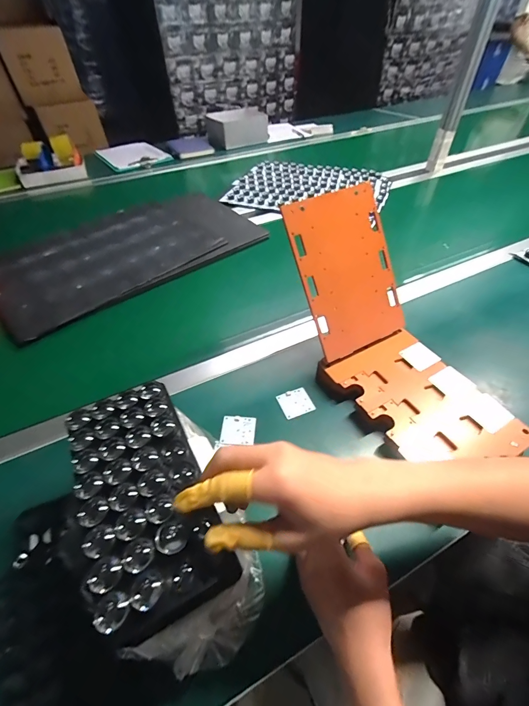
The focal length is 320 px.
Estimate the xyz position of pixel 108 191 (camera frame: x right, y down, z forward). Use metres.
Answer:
(-0.565, -0.585, 1.169)

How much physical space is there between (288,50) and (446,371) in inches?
104.52

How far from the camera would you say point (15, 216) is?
106.0 centimetres

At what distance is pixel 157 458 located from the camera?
290 millimetres

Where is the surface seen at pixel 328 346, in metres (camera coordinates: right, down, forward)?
(0.097, -0.010, 0.489)

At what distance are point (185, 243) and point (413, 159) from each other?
1681 mm

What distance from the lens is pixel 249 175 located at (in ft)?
3.515

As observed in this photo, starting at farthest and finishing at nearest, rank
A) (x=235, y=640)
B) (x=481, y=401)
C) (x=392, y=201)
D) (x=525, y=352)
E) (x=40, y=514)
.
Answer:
(x=392, y=201)
(x=525, y=352)
(x=481, y=401)
(x=40, y=514)
(x=235, y=640)

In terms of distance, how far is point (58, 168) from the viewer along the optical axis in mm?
1076

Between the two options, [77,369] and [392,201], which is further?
[392,201]

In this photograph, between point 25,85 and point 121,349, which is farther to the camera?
point 25,85

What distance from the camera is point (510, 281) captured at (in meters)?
0.681

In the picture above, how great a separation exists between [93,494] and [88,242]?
0.700 m

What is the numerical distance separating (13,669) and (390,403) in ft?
1.617

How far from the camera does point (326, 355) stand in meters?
0.488

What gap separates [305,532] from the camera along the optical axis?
22.3 cm

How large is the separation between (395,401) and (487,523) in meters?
0.200

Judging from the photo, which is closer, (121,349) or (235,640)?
(235,640)

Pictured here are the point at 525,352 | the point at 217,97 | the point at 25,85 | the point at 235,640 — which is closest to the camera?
the point at 235,640

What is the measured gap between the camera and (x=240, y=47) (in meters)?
2.040

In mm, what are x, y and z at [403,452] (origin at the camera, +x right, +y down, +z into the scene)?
(173, 124, 403)

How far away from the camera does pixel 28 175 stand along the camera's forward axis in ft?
3.378

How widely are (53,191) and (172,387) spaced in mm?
992
